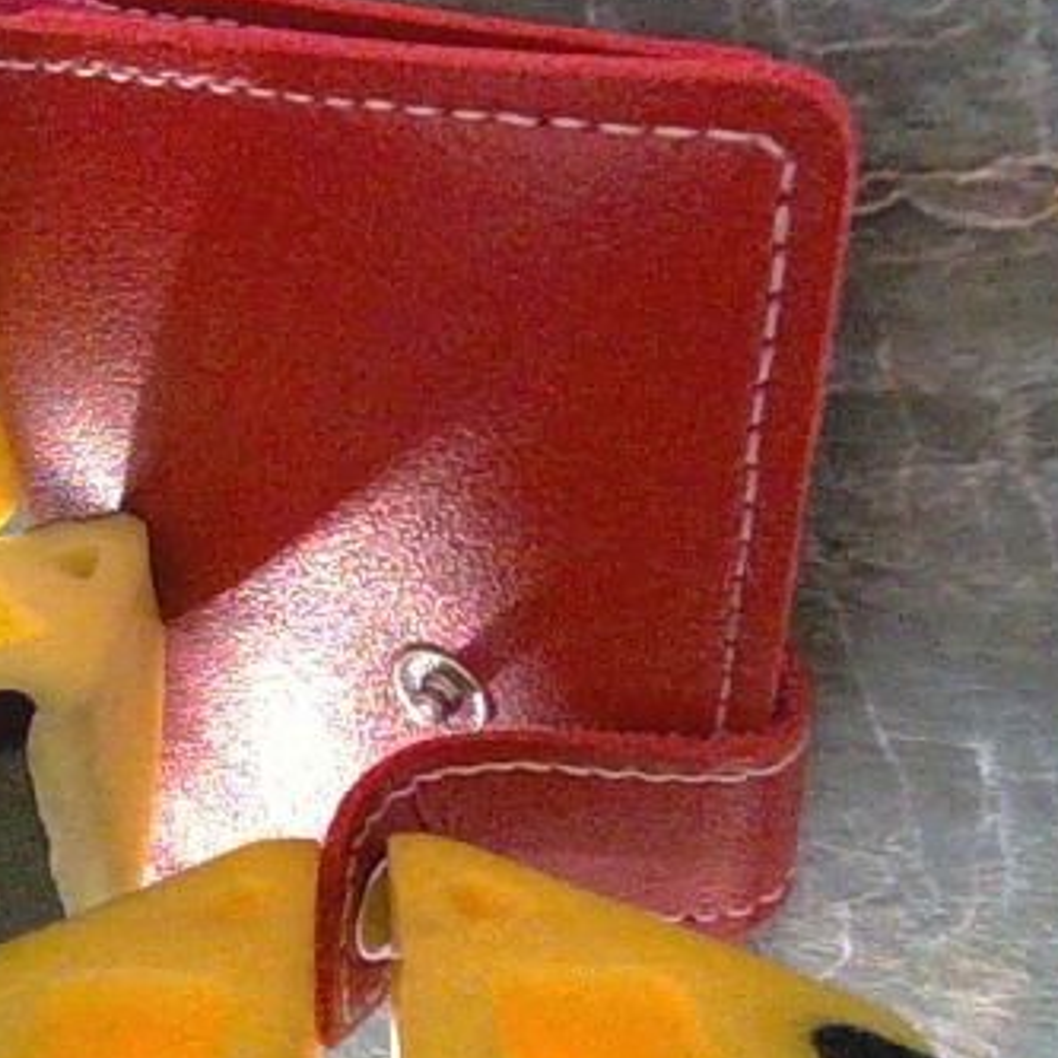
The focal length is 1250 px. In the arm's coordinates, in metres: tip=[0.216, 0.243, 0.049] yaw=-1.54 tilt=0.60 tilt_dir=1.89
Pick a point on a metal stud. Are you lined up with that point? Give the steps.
Metal stud: pixel (433, 684)
Going straight down, the gripper lands at: (422, 806)
Offset right in the picture ≈ -0.005 m
Offset up in the picture ≈ 0.004 m
Picture right, in the arm's axes = (cos(yaw), sin(yaw)) = (cos(-1.54), sin(-1.54)) = (0.031, -1.000)
Picture up, in the arm's axes = (-sin(yaw), cos(yaw)) = (1.000, 0.031)
Move = offset right × picture right + offset up × picture up = -0.005 × (0.031, -1.000) + 0.004 × (1.000, 0.031) = (0.004, 0.005) m
Goal = tip + move = (0.216, 0.243) + (0.004, 0.005) = (0.220, 0.248) m
Length of the move = √(0.004² + 0.005²) = 0.006 m
Lined up (within 0.02 m)? 0.006 < 0.02, so yes
